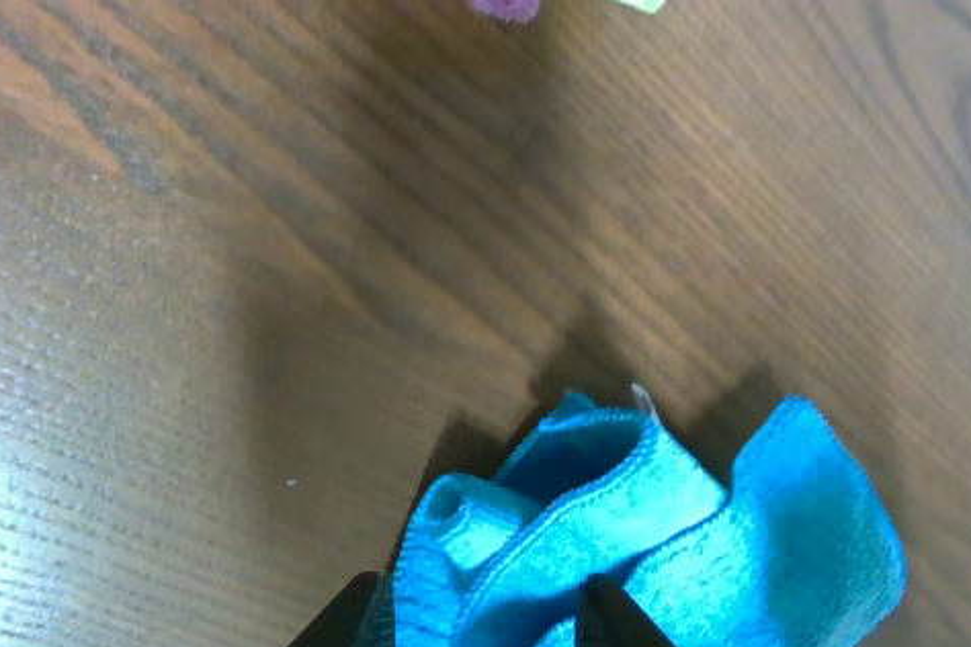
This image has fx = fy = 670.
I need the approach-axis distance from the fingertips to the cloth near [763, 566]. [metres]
The forward offset of the cloth near [763, 566] from the gripper's fingertips along the gripper's pointing direction is 0.10 meters.
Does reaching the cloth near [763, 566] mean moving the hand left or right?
The side of the gripper that the cloth near [763, 566] is on is the right.
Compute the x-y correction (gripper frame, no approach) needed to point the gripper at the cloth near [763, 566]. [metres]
In the gripper's frame, pointing the fingers straight at the cloth near [763, 566] calls for a shift of 0.09 meters right and 0.08 meters down.
